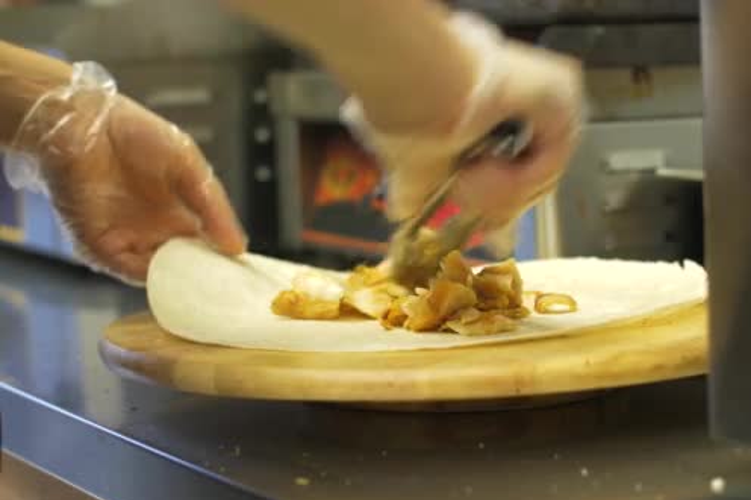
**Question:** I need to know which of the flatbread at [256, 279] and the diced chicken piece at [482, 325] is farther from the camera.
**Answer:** the flatbread

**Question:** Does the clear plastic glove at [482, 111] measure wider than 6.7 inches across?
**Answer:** no

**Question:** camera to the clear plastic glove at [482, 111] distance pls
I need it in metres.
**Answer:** 1.101 metres

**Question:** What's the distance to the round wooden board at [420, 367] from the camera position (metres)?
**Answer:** 1.134 metres

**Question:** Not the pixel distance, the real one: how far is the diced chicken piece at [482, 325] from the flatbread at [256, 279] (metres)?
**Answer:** 0.259 metres

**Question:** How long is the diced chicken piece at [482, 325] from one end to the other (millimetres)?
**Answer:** 42 millimetres

